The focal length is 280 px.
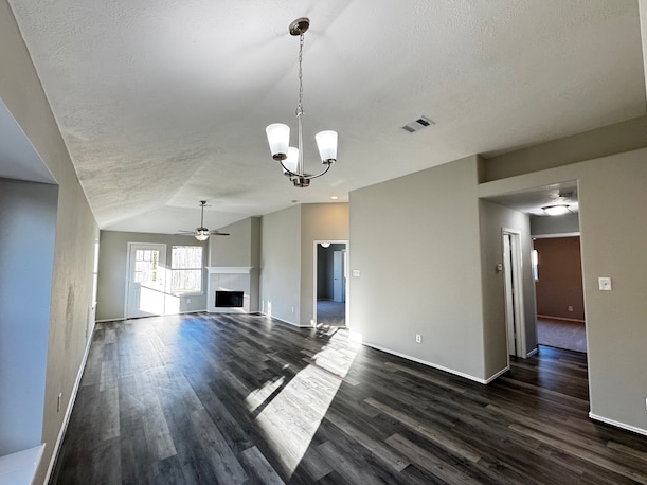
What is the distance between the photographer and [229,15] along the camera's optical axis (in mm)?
1342

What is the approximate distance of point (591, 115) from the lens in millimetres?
2654

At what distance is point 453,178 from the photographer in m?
3.80

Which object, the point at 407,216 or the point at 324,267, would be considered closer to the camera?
the point at 407,216

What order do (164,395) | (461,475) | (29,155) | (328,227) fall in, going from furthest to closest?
(328,227) > (164,395) > (461,475) > (29,155)

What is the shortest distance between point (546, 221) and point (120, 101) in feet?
22.0

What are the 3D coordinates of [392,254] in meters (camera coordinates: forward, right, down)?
(4.59, 1.15, 0.20)

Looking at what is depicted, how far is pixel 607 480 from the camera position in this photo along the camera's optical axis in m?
1.90

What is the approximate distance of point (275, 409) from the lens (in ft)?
9.43

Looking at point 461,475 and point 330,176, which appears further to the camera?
point 330,176

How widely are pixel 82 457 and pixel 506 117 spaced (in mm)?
4696

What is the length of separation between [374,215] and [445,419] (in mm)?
3188

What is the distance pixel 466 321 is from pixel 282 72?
11.5ft

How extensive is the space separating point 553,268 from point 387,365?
21.6ft

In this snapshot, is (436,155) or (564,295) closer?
(436,155)

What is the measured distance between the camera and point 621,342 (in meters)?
2.52

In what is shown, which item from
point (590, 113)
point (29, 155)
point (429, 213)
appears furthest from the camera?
point (429, 213)

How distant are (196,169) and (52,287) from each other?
8.23 feet

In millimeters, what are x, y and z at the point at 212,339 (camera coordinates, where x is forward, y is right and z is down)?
(5530, -2195, 1922)

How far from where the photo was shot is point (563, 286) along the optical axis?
7.35 metres

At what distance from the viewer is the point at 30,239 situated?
5.71ft

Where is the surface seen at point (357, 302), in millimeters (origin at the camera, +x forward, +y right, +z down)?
(5203, 643, 1127)

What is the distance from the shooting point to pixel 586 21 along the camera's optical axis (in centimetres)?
163
